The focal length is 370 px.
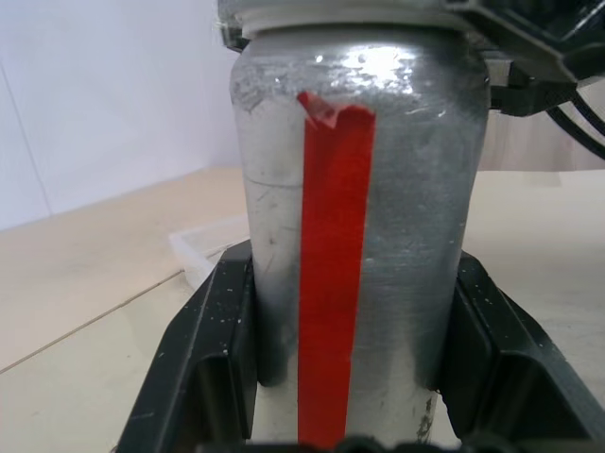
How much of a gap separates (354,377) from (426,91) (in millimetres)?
50

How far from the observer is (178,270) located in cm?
34.4

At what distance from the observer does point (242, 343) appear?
0.062 m

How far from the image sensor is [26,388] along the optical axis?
0.696 ft

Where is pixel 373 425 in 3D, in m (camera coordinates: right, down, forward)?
(0.014, 0.039, 0.072)

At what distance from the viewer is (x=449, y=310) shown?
0.229 feet

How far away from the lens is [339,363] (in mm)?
66

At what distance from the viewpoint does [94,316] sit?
282 mm

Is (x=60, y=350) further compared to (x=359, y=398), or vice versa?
(x=60, y=350)

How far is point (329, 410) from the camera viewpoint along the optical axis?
7.1 centimetres

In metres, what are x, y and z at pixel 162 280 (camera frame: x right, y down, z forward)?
(-0.125, 0.047, 0.327)

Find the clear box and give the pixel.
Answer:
(206, 248)

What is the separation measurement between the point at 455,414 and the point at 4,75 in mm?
696

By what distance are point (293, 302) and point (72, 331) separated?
0.269m

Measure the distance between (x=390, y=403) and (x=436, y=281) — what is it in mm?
27

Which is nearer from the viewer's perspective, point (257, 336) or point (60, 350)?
point (257, 336)

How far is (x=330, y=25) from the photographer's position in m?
0.055

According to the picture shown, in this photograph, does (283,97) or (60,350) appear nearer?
(283,97)
